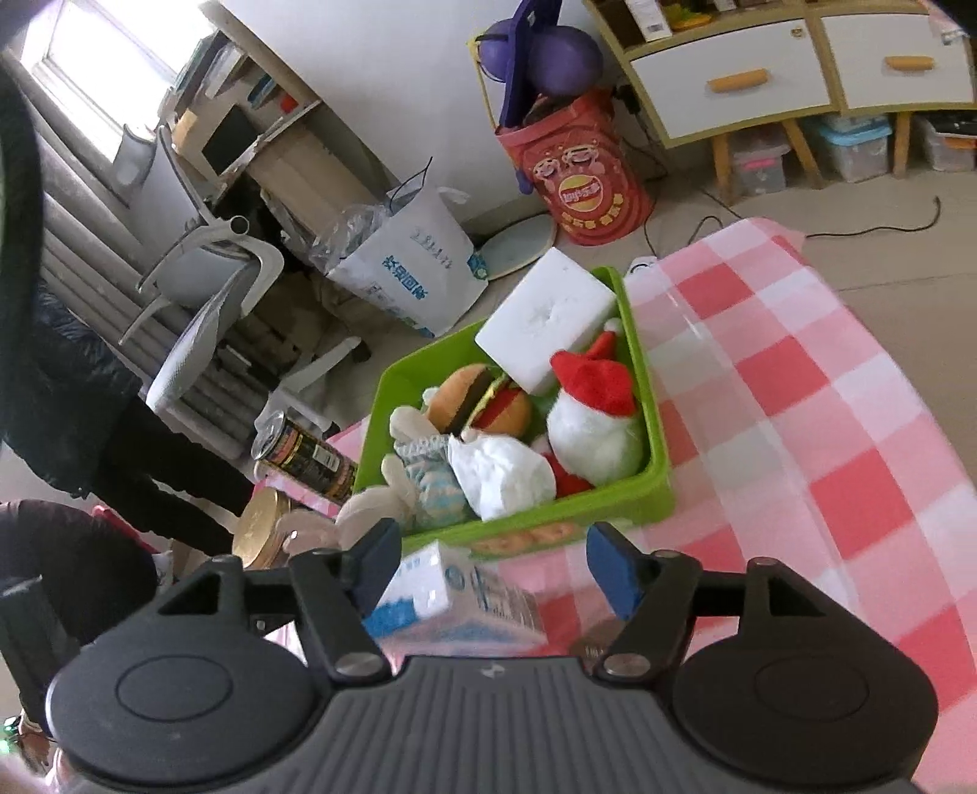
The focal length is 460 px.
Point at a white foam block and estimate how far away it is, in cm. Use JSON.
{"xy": [557, 307], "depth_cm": 32.7}
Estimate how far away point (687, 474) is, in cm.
27.9
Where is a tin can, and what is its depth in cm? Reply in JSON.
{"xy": [283, 444], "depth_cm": 38.3}
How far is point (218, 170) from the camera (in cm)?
136.8
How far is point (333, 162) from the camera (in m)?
1.194
